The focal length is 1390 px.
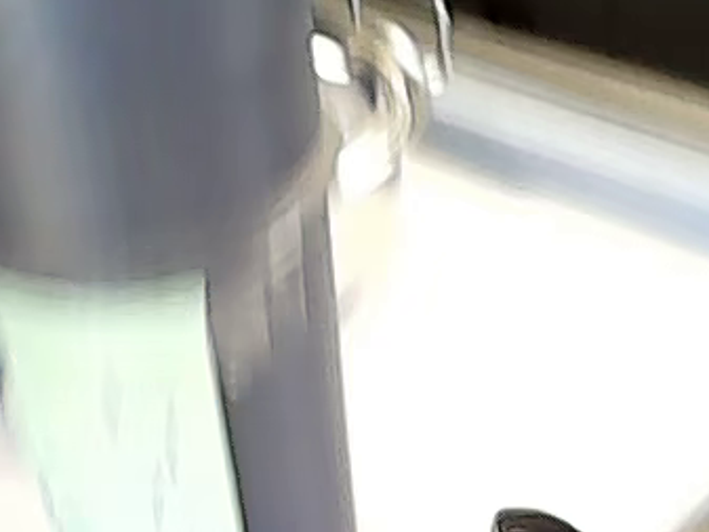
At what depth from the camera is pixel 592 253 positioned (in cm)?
30.0

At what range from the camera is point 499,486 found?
0.245 m

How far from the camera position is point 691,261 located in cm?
29.4

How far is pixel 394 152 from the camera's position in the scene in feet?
0.874

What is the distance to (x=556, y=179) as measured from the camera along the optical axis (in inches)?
12.44

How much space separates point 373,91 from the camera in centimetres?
28.1

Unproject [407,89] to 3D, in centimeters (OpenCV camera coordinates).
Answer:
(1.1, -3.6, 27.9)

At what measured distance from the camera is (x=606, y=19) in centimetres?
62.5

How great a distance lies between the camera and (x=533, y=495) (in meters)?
0.243

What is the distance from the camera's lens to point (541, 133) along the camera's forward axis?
0.316 m
